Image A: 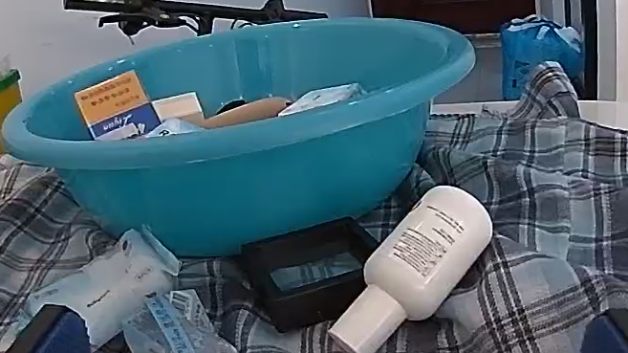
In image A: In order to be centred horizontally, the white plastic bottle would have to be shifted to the left.
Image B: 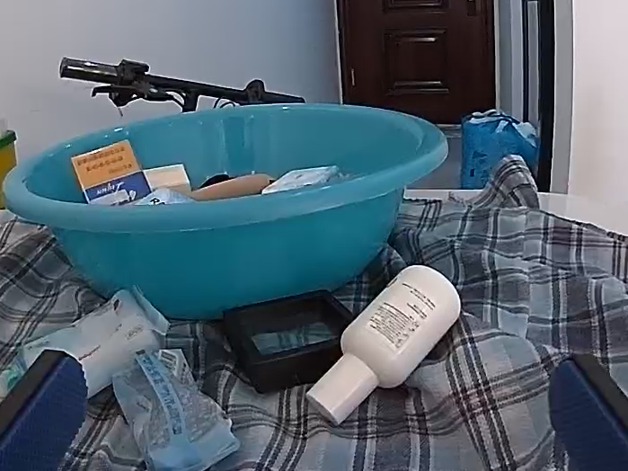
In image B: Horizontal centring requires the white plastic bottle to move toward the left.
